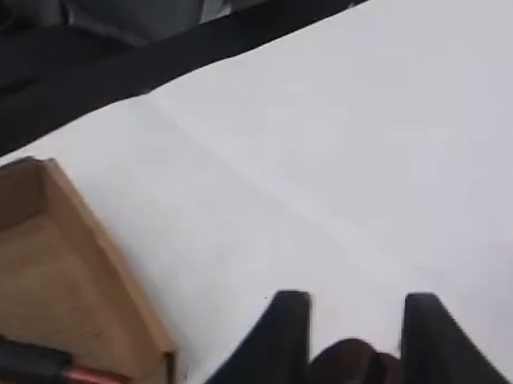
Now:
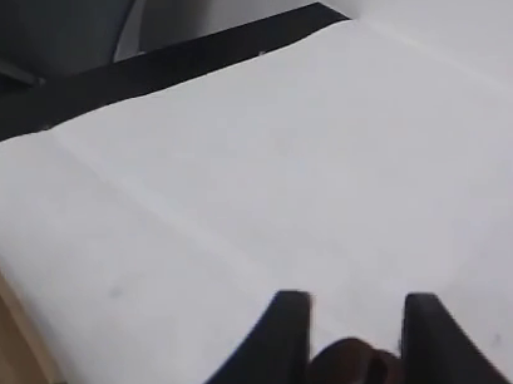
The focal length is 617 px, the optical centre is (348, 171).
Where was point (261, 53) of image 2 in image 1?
[350, 6]
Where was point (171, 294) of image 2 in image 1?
[268, 260]
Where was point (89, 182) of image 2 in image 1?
[186, 146]
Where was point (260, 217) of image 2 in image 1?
[352, 182]
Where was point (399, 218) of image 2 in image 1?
[497, 183]
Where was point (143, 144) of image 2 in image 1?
[236, 107]
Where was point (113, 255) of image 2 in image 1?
[212, 220]
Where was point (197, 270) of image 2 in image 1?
[292, 236]
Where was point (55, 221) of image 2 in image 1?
[157, 186]
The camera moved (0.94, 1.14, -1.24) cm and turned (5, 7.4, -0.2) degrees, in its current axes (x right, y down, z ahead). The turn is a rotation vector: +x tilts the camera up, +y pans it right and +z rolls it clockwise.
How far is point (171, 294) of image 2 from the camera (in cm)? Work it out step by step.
Same point in image 1: (268, 260)
Lens distortion: small
Without the rotation = (268, 260) rotated by (-5, -7.4, 0.2) degrees = (183, 319)
Parallax in y = 319 - 294 = 25 px
Pixels from centre = 319 - 171 = 148 px
Depth = (focal length · move down - pixels from centre · move ahead) / parallax = (617 · 1.14 - 148 · (-1.24)) / 25 = (703.38 - (-183.52)) / 25 = 886.9 / 25 = 35.5 cm
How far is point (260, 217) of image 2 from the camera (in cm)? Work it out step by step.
Same point in image 1: (352, 182)
Lens distortion: small
Without the rotation = (352, 182) rotated by (-5, -7.4, 0.2) degrees = (272, 236)
Parallax in y = 236 - 217 = 19 px
Pixels from centre = 236 - 171 = 65 px
Depth = (focal length · move down - pixels from centre · move ahead) / parallax = (617 · 1.14 - 65 · (-1.24)) / 19 = (703.38 - (-80.6)) / 19 = 783.98 / 19 = 41.3 cm
